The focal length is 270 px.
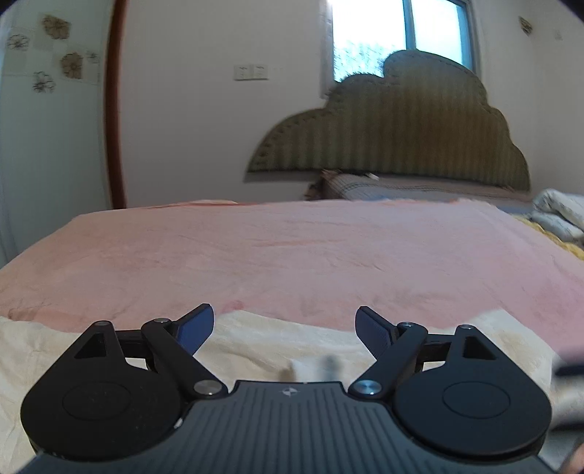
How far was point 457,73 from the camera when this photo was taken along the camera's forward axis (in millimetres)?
1171

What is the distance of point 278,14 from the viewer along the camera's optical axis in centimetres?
101.9

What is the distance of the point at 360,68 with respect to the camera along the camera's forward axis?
1.211 metres

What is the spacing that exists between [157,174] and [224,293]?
48.32 inches

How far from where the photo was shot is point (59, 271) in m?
0.302

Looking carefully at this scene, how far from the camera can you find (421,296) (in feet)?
0.986

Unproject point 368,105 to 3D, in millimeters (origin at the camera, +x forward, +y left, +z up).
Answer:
(1203, -374, 704)

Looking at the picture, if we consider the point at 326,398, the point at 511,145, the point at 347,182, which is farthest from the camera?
the point at 511,145

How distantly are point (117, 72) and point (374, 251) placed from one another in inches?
59.67

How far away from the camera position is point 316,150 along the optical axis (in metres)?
1.269

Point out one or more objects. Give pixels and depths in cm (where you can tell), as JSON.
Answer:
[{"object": "cream pants", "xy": [255, 339], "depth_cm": 20.5}, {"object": "pink blanket", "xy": [292, 251], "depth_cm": 41.0}, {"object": "green scalloped headboard", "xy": [401, 134], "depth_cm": 126.4}, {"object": "bright window", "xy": [397, 32]}]

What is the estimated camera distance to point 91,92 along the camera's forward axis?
2.937 ft

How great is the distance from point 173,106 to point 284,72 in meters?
0.574

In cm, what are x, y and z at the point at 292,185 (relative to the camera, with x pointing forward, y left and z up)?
(135.1, 0.2, 30.3)

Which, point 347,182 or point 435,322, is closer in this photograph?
point 435,322

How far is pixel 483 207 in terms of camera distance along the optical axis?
686 mm

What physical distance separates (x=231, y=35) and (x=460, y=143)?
4.496 ft

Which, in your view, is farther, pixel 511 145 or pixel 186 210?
pixel 511 145
